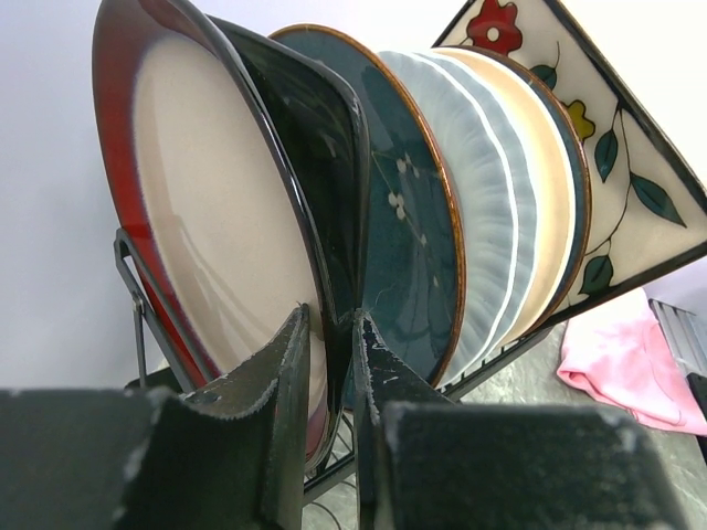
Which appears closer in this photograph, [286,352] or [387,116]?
[286,352]

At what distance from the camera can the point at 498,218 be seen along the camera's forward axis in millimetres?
202

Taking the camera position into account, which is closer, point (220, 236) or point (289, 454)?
point (289, 454)

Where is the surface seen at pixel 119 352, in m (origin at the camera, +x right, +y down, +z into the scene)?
(-0.231, 0.085, 0.427)

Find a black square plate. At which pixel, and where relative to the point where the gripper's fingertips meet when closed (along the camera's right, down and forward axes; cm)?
[320,122], offset (-0.3, -5.8, -3.0)

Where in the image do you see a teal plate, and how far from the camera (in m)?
(403, 209), 0.193 m

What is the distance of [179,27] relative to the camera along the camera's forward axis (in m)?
0.139

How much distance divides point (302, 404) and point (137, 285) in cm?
20.8

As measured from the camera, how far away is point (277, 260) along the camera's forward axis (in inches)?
6.81

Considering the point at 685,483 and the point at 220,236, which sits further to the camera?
the point at 685,483

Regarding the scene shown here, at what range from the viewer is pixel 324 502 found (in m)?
0.426

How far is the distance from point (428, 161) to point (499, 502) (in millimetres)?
148

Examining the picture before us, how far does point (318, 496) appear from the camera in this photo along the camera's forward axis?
0.206 metres

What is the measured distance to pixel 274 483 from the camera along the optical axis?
67 mm

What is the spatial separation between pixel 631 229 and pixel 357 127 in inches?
8.36

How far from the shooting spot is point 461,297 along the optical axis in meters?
0.170

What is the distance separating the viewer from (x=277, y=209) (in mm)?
158

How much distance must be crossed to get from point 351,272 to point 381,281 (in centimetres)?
8.5

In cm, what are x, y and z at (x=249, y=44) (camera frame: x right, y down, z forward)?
(-3.0, -6.4, 12.3)
